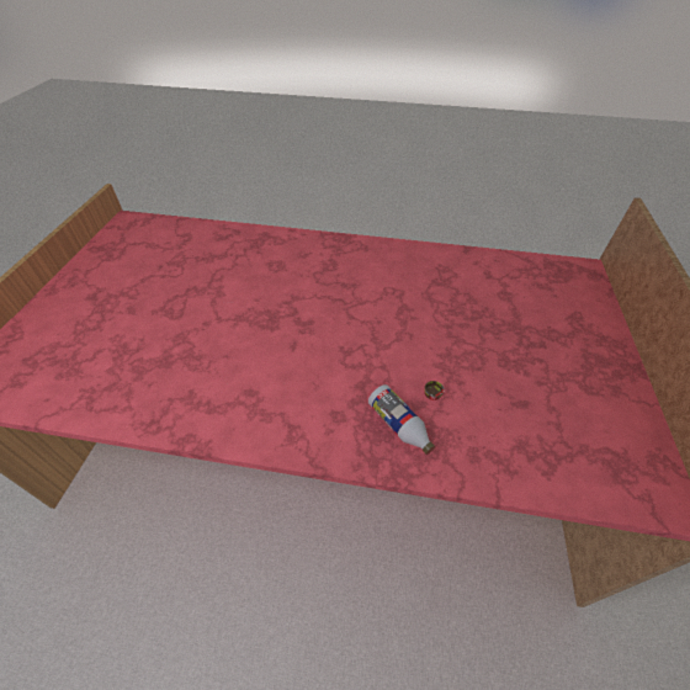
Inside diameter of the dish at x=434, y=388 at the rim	5 centimeters
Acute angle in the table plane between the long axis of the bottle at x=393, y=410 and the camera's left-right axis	54°
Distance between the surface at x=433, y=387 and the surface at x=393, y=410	18 centimeters
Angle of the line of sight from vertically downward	42°
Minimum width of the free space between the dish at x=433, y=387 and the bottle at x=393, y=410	8 centimeters
